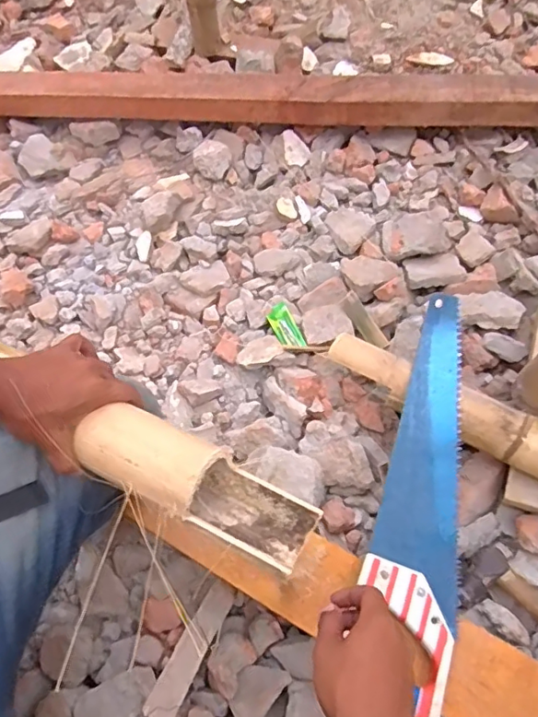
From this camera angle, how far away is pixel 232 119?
1098 mm

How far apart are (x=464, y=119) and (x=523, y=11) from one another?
496mm

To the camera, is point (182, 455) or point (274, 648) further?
point (274, 648)

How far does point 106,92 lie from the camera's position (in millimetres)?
1113

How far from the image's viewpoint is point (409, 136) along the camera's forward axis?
3.505ft

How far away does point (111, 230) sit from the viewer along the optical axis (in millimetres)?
1015

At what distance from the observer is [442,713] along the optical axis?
556 mm

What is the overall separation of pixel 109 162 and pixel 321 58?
1.715 ft

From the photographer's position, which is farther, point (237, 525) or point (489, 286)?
point (489, 286)

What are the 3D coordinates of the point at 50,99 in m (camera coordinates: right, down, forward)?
(-0.450, -0.531, 1.133)

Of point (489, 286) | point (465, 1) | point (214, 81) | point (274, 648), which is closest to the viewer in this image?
point (274, 648)

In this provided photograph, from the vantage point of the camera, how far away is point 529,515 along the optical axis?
2.426ft

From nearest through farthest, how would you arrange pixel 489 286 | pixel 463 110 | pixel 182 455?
1. pixel 182 455
2. pixel 489 286
3. pixel 463 110

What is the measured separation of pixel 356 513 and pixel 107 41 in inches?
46.81

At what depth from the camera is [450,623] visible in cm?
59.6

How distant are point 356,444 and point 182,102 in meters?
0.77

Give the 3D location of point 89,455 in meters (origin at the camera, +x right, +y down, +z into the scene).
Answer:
(-0.162, 0.088, 0.499)

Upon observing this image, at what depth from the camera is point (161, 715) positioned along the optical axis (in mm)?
613

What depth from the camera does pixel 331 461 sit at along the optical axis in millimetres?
763

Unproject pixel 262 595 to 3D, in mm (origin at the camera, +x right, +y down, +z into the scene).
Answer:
(-8, 274, 637)

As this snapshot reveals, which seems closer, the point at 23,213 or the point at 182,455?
the point at 182,455

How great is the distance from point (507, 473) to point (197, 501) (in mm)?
456

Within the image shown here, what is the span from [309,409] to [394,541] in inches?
9.03
